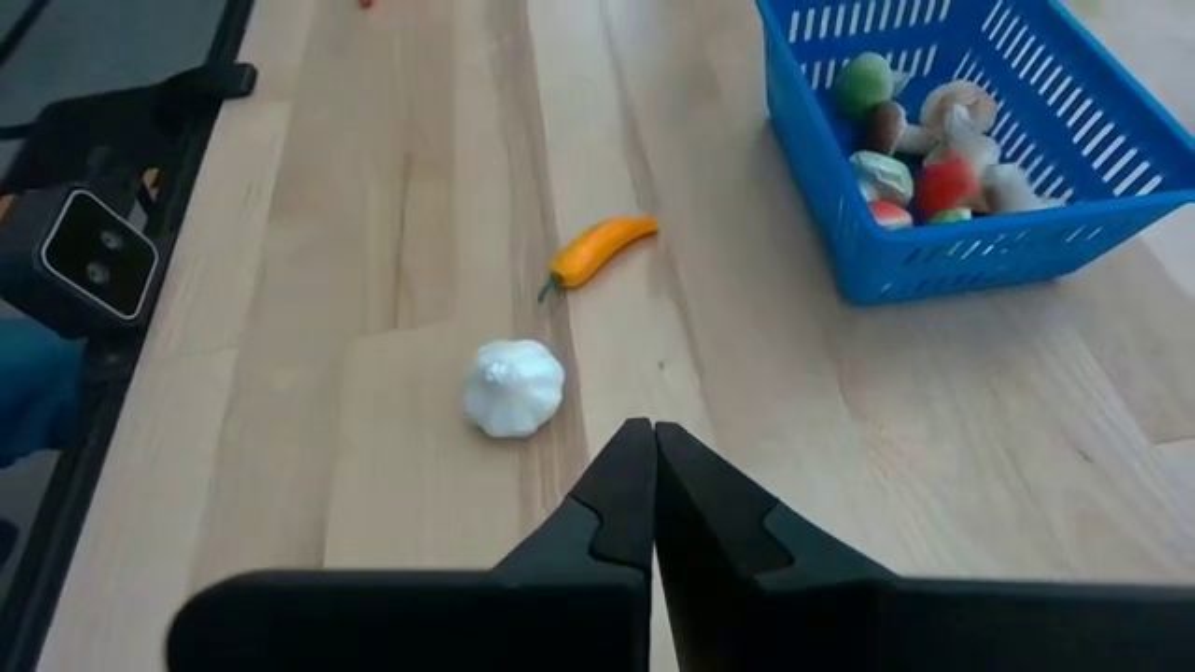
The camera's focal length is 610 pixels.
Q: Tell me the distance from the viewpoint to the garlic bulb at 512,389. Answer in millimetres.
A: 205
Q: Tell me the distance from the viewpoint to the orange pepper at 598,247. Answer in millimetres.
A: 252
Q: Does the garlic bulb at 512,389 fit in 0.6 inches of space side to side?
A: Nope
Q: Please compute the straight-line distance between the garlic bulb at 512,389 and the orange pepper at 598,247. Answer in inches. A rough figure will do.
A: 3
